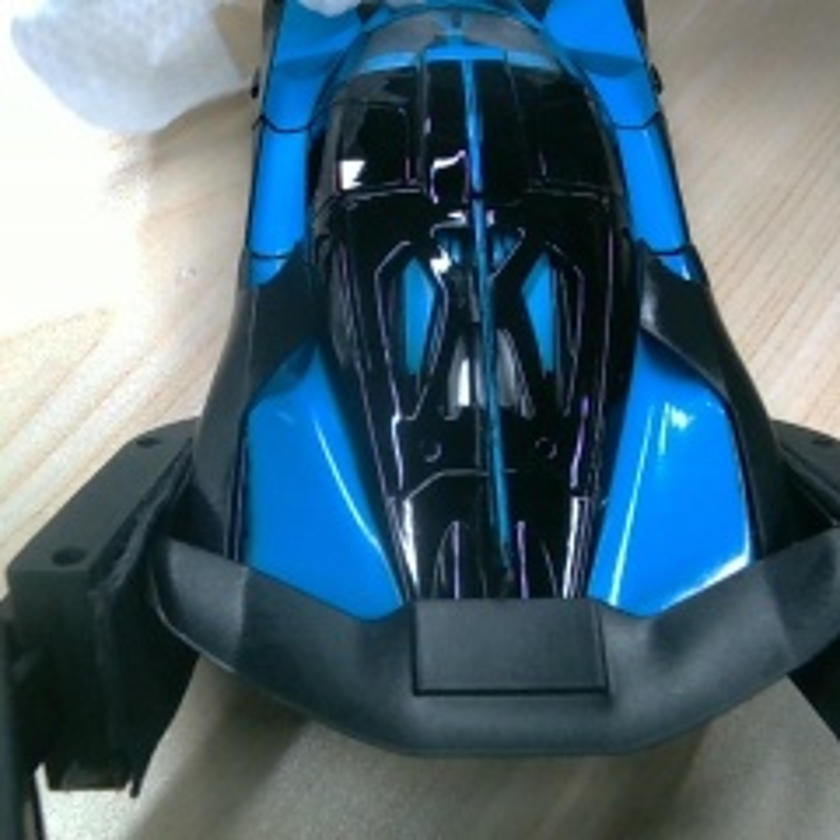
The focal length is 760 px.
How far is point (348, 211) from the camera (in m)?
0.095
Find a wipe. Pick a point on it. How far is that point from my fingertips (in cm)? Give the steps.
Where the fingertips would meet: at (467, 470), depth ≈ 11.4 cm
Wipe: at (127, 64), depth ≈ 14.1 cm
Ahead = object depth - fingertip depth = 14.1 - 11.4 = 2.7 cm
Right of the fingertips ≈ -6.1 cm
Down from the fingertips ≈ -7.4 cm
Total distance = sqrt(ahead^2 + right^2 + down^2) = sqrt(2.7^2 + (-6.1)^2 + (-7.4)^2) = 10.0 cm
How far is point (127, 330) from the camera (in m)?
0.125
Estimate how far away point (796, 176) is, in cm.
14.4
